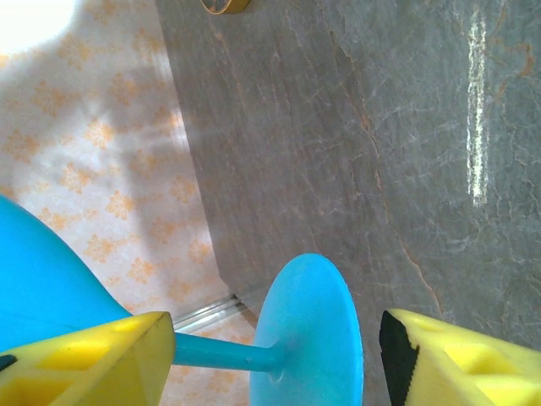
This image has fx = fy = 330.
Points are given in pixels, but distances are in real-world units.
I want to know how far pixel (237, 172) is from pixel (452, 114). distance from pixel (237, 172) to pixel (452, 114) is roughly 336 mm
I want to know how far pixel (155, 329) is from pixel (327, 87). distance from pixel (155, 329) to pixel (327, 87) is roughly 225 mm
I want to know how far pixel (374, 201) is from pixel (155, 293). distance from pixel (374, 201) to pixel (155, 293) is roughly 597 mm
